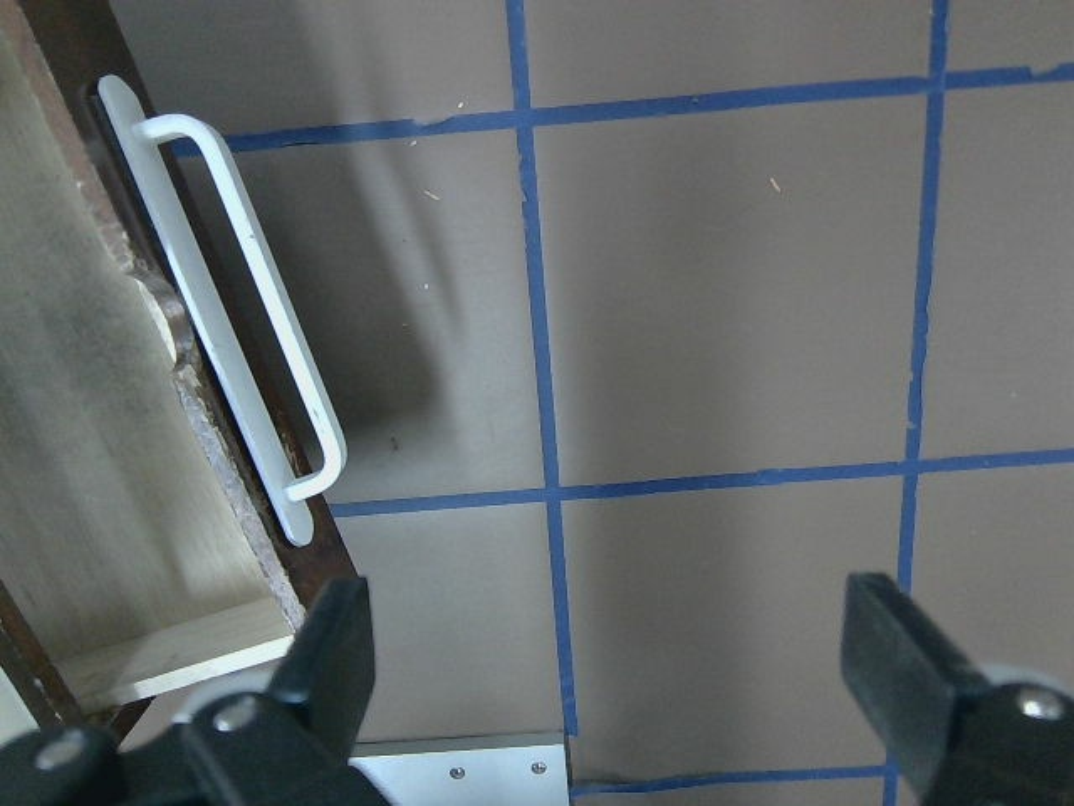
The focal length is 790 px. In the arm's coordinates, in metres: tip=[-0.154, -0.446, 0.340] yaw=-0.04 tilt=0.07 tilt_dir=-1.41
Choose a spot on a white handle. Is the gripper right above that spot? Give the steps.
White handle: pixel (140, 135)
Spot straight below the gripper: (572, 312)
Offset right in the picture ≈ -0.170 m
Offset up in the picture ≈ 0.100 m
Picture right, in the arm's axes = (cos(yaw), sin(yaw)) = (cos(-0.04), sin(-0.04)) = (0.999, -0.040)
Picture up, in the arm's axes = (-sin(yaw), cos(yaw)) = (0.040, 0.999)
Move = offset right · picture right + offset up · picture up = -0.170 · (0.999, -0.040) + 0.100 · (0.040, 0.999) = (-0.166, 0.107) m
New position = tip + move = (-0.154, -0.446) + (-0.166, 0.107) = (-0.320, -0.339) m
Length of the move = √((-0.166)² + 0.107²) = 0.197 m
Lined up (within 0.02 m)? 0.197 ≥ 0.02, so no
